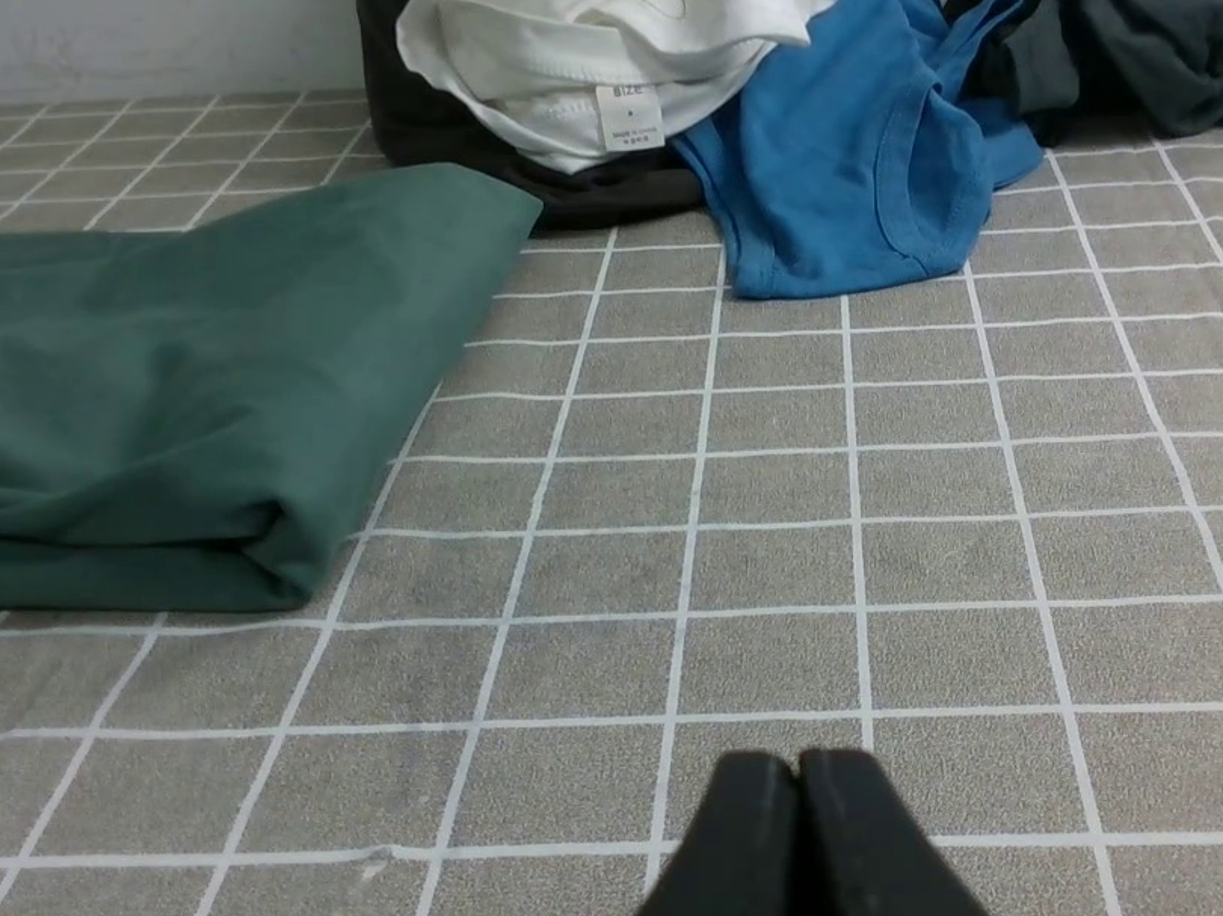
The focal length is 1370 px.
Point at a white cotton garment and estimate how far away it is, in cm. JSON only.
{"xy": [559, 12], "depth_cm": 58.5}
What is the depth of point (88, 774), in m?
0.337
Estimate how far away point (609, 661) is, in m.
0.362
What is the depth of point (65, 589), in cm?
38.2
